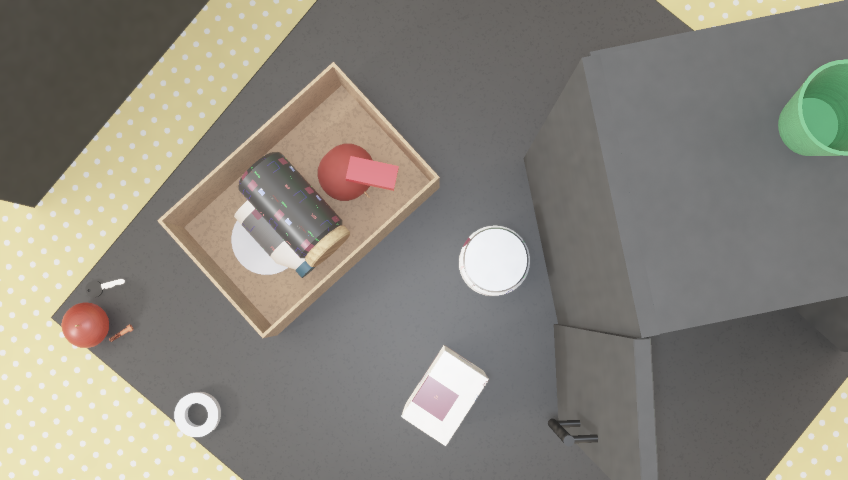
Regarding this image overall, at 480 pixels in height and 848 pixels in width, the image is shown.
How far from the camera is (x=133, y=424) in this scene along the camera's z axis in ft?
6.83

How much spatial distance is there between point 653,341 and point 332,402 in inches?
17.47

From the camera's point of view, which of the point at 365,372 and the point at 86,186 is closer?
the point at 365,372

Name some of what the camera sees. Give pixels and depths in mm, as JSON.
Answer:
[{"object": "jar", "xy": [494, 261], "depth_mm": 1345}, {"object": "key", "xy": [99, 287], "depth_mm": 1456}]

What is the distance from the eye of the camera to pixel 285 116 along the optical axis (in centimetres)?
137.9

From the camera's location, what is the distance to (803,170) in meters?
0.85

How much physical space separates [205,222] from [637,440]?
2.597ft

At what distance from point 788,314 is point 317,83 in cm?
70.4

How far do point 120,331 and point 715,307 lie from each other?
885mm

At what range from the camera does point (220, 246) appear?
1458 mm

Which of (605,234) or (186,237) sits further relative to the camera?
(186,237)

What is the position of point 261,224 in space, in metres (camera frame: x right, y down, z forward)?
(-0.214, -0.020, 1.401)

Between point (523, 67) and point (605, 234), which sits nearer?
point (605, 234)

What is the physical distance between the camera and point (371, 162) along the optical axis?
1366mm

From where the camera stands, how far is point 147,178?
2.11m

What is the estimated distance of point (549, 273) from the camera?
1.43m

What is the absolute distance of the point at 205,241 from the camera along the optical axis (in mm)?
1459

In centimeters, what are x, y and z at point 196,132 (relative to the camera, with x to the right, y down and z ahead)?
(-45.2, -21.3, 211.3)
